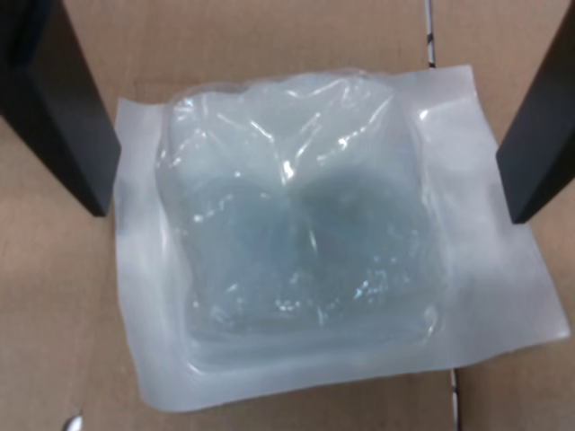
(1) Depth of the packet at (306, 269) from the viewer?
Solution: Roughly 111 mm.
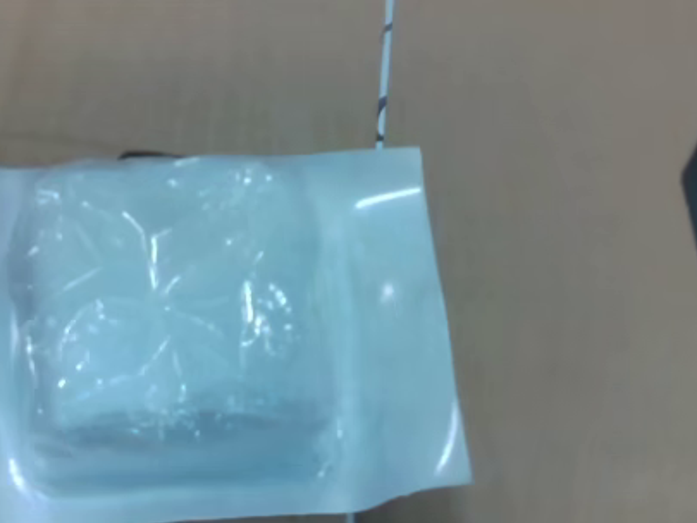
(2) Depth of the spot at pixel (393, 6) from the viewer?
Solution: Roughly 233 mm.
